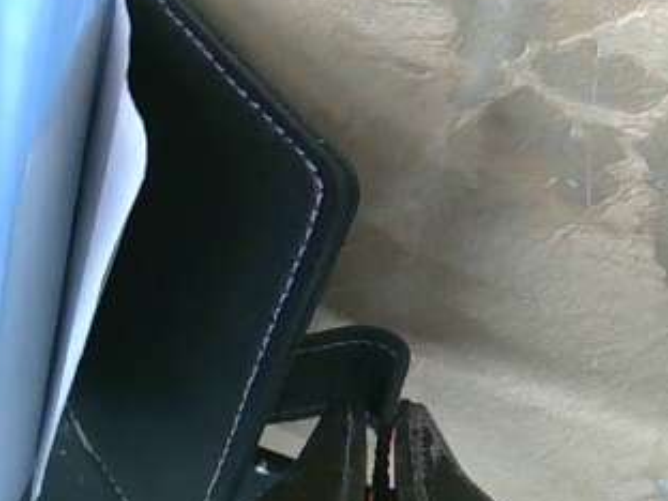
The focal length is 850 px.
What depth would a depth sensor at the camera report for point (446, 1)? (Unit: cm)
about 13.5 cm
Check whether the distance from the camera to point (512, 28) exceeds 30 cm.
no
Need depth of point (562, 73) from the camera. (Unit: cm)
about 13.3 cm
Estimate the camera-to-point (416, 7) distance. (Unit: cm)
about 13.7 cm
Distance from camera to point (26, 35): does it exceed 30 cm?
no
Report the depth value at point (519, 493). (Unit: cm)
about 17.5 cm
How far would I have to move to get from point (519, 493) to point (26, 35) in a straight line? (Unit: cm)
about 12.8 cm
